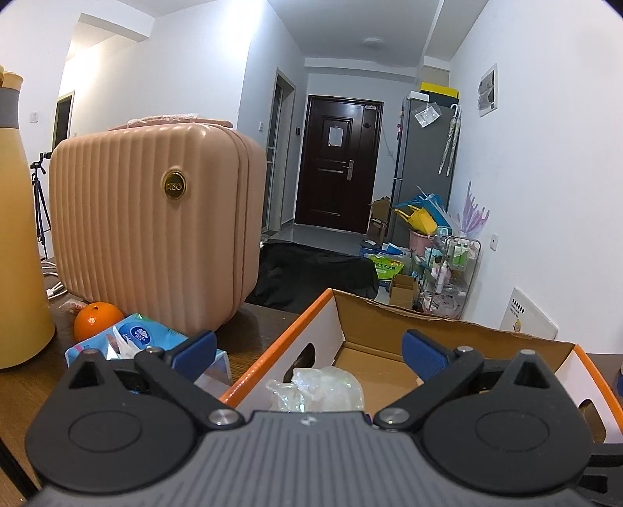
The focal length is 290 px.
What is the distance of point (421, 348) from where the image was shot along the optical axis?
11.7 centimetres

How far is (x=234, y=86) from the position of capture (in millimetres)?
2215

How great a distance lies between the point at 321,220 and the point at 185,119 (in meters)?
4.409

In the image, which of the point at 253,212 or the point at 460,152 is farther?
the point at 460,152

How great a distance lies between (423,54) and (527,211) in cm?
280.2

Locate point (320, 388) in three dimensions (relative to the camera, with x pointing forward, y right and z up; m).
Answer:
(0.166, 0.006, -0.078)

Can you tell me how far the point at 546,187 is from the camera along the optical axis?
0.925 metres

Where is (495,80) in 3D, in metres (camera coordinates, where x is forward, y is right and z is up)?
(1.386, 1.256, 1.219)

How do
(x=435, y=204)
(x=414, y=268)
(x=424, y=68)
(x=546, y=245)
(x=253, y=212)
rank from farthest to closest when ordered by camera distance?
(x=424, y=68) > (x=414, y=268) > (x=435, y=204) > (x=546, y=245) > (x=253, y=212)

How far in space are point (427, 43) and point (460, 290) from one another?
8.996ft

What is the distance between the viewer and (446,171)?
2.502m

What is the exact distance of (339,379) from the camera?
180mm

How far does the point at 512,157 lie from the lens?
50.02 inches

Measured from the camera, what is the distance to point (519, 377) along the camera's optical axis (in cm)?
7.4

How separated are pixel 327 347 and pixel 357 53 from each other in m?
4.312

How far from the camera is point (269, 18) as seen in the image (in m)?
2.255

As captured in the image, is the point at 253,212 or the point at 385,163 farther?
the point at 385,163
